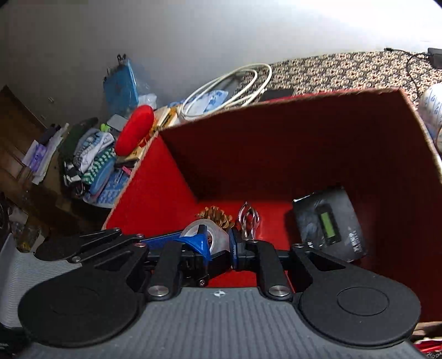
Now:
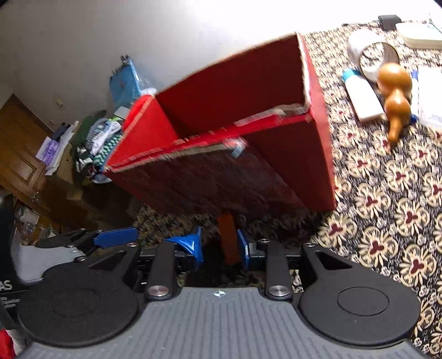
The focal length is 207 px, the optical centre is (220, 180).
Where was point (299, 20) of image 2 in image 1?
[339, 35]
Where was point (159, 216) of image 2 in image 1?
hidden
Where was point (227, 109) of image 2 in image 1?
[264, 166]
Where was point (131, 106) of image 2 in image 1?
[127, 115]
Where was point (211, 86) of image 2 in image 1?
[248, 134]
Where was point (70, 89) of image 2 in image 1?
[62, 86]
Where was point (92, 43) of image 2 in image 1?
[86, 38]
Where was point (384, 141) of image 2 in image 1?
out of view
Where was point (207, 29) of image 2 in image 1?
[224, 31]
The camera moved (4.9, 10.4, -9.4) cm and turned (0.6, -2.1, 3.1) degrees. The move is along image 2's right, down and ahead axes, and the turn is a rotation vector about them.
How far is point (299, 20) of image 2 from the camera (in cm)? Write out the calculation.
In image 1: (339, 35)
Lens distortion: too large to triangulate
Depth by eye ~ 43.1 cm
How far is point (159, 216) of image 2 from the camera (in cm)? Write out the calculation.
In image 1: hidden, so can't triangulate
Depth by eye ~ 33.8 cm
